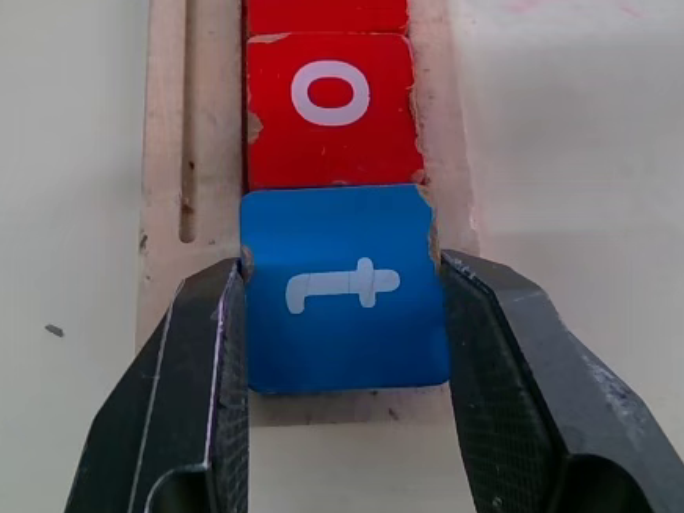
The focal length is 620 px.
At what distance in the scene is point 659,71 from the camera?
0.417ft

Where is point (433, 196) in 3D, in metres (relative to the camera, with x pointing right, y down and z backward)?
(0.017, -0.011, -0.116)

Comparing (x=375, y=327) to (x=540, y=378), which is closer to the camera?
(x=540, y=378)

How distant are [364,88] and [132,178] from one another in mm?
47

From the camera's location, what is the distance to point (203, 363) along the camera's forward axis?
0.068 m

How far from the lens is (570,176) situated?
119mm

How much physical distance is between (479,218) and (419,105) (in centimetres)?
2.5

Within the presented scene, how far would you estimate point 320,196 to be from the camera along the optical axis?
10.4 centimetres

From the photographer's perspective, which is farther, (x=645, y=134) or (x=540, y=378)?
(x=645, y=134)

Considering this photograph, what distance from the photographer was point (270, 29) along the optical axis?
0.381 feet

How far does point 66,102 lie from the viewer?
0.117 meters

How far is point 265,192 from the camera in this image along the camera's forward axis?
107mm

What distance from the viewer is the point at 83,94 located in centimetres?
11.8

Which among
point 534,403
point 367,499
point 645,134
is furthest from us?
point 645,134

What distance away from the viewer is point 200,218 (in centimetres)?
11.1

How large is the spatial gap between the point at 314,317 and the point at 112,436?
0.137 feet

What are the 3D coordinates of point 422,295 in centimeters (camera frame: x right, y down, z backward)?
(1.2, 0.6, -9.7)

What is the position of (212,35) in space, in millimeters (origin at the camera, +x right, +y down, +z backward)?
(-26, -44, -119)

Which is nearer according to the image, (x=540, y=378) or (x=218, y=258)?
(x=540, y=378)

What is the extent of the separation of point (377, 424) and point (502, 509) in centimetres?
3.2

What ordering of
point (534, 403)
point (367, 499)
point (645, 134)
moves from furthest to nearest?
point (645, 134) > point (367, 499) > point (534, 403)

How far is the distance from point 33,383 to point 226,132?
0.057m

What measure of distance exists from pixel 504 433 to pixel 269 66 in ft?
0.251
